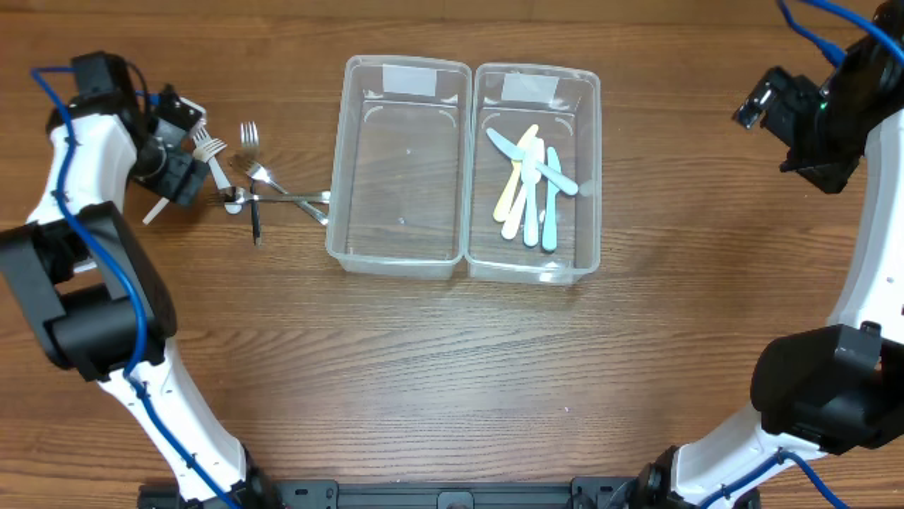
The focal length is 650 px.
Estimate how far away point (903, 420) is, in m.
0.460
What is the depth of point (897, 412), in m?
0.456
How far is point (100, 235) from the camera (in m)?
0.501
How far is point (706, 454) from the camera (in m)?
0.638
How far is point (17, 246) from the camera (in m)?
0.491
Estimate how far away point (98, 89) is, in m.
0.719
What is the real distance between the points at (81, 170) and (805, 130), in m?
0.684
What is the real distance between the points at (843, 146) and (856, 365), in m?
0.274
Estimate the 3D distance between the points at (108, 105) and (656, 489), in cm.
70.8
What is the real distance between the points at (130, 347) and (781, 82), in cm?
68.3
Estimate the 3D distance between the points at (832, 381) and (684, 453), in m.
0.265
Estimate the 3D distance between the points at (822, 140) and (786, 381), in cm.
27.1
